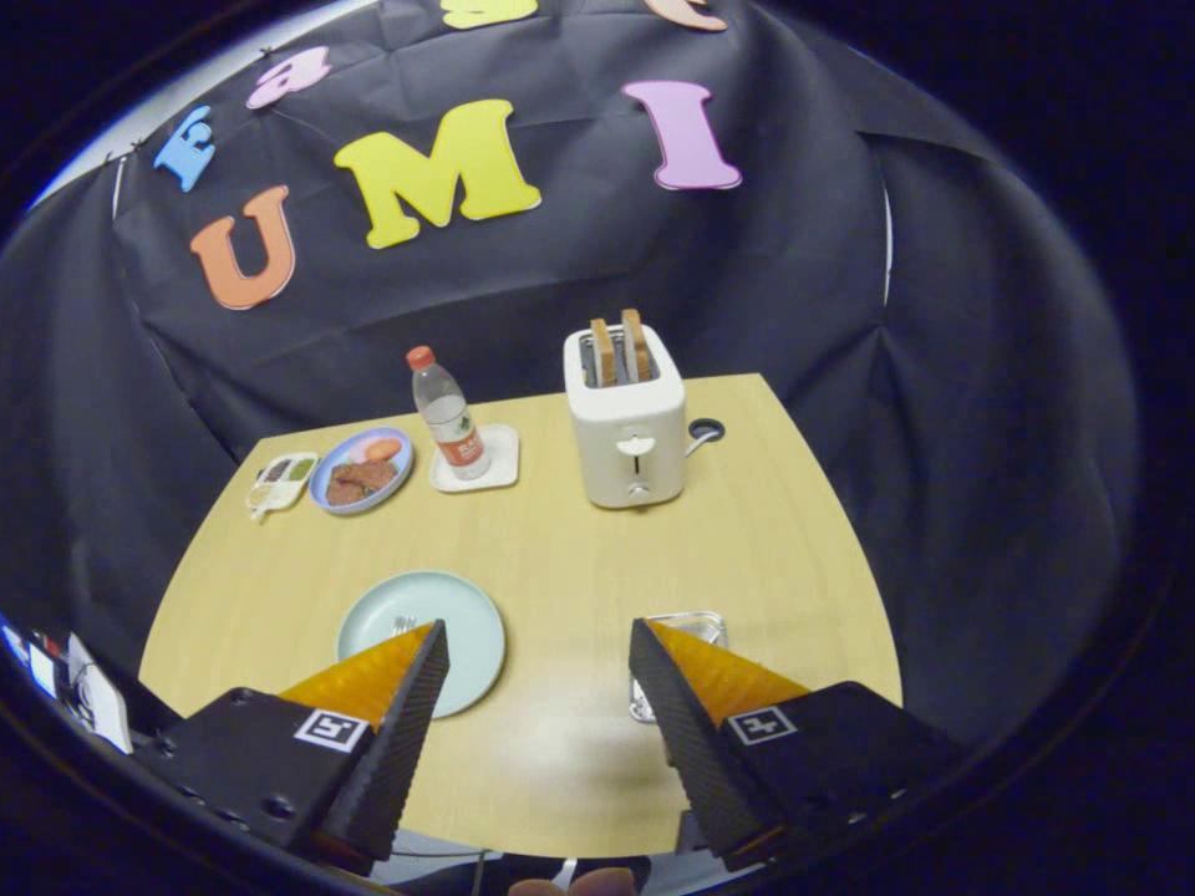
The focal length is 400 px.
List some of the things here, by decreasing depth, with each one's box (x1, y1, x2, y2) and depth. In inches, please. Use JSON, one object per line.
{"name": "brown meat", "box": [332, 460, 397, 490], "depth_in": 23.9}
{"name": "plastic bottle", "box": [407, 346, 490, 480], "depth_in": 19.3}
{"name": "bread slice", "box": [590, 317, 616, 388], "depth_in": 16.5}
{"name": "bread slice", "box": [622, 309, 652, 382], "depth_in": 16.3}
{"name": "white toaster", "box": [564, 325, 687, 508], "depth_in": 15.5}
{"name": "light blue plate", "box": [336, 570, 505, 718], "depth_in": 15.3}

